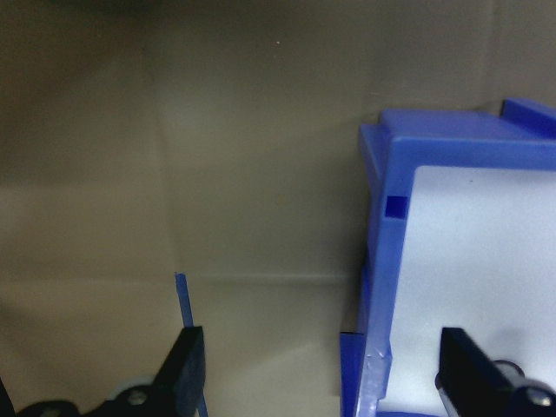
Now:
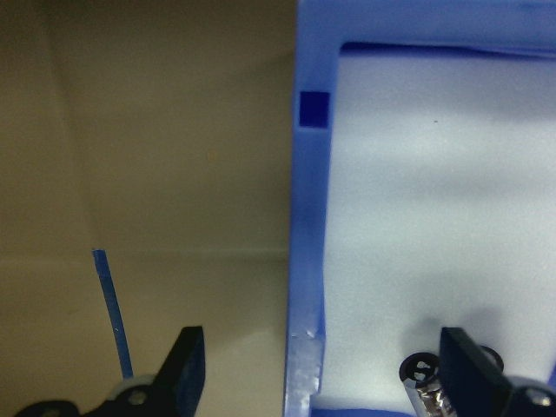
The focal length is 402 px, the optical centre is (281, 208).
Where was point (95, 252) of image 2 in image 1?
[177, 275]
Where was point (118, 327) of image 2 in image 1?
hidden
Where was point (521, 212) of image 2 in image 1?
[542, 251]
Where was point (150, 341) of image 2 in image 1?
[218, 350]
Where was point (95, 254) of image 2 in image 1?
[177, 277]
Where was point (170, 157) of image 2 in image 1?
[246, 201]
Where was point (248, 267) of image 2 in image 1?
[306, 290]
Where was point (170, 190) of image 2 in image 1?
[244, 227]
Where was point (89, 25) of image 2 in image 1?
[186, 97]
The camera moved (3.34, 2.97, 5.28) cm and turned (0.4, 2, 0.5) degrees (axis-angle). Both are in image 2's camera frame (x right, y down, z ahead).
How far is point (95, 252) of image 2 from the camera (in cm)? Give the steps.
In image 1: (177, 275)
Lens distortion: small
With the camera's turn undone = (177, 275) rotated by (-0.4, -2, -0.5) degrees = (162, 280)
Parallax in x = 162 − 95 = 67 px
Pixels from centre = 162 − 281 = -119 px
Depth = (focal length × move right − pixels from centre × move ahead) / parallax = (402 × 3.34 − (-119) × 5.28) / 67 = (1342.68 − (-628.32)) / 67 = 1971 / 67 = 29.4 cm
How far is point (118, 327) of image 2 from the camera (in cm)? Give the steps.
In image 1: hidden, so can't triangulate
Estimated depth ≈ 31.8 cm
